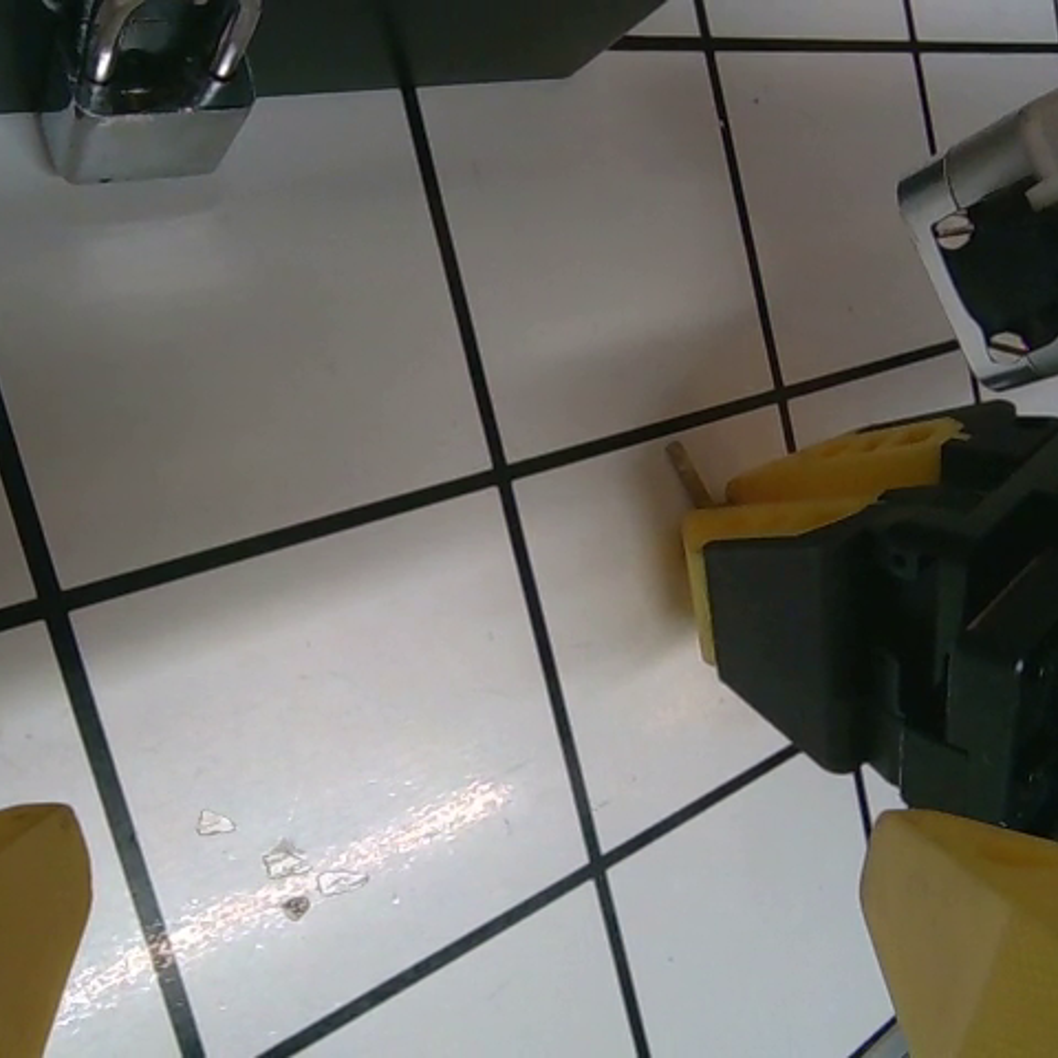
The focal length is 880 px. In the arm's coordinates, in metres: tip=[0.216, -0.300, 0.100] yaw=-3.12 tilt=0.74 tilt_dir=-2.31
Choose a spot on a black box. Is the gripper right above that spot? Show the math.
Black box: at (424, 34)
Spot straight below the gripper: (228, 728)
Offset right in the picture ≈ 0.030 m
Offset up in the picture ≈ 0.137 m
Picture right, in the arm's axes = (cos(yaw), sin(yaw)) = (cos(-3.12), sin(-3.12)) = (-1.000, -0.022)
Picture up, in the arm's axes = (-sin(yaw), cos(yaw)) = (0.022, -1.000)
Move = offset right × picture right + offset up × picture up = 0.030 × (-1.000, -0.022) + 0.137 × (0.022, -1.000) = (-0.027, -0.138) m
Goal = tip + move = (0.216, -0.300) + (-0.027, -0.138) = (0.189, -0.438) m
Length of the move = √((-0.027)² + (-0.138)²) = 0.141 m
Lined up (within 0.02 m)? 0.141 ≥ 0.02, so no
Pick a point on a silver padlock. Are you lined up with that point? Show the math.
Silver padlock: at (148, 100)
Spot straight below the gripper: (228, 728)
Offset right in the picture ≈ -0.023 m
Offset up in the picture ≈ 0.106 m
Picture right, in the arm's axes = (cos(yaw), sin(yaw)) = (cos(-3.12), sin(-3.12)) = (-1.000, -0.022)
Picture up, in the arm's axes = (-sin(yaw), cos(yaw)) = (0.022, -1.000)
Move = offset right × picture right + offset up × picture up = -0.023 × (-1.000, -0.022) + 0.106 × (0.022, -1.000) = (0.025, -0.105) m
Goal = tip + move = (0.216, -0.300) + (0.025, -0.105) = (0.241, -0.405) m
Length of the move = √(0.025² + (-0.105)²) = 0.108 m
Lined up (within 0.02 m)? 0.108 ≥ 0.02, so no
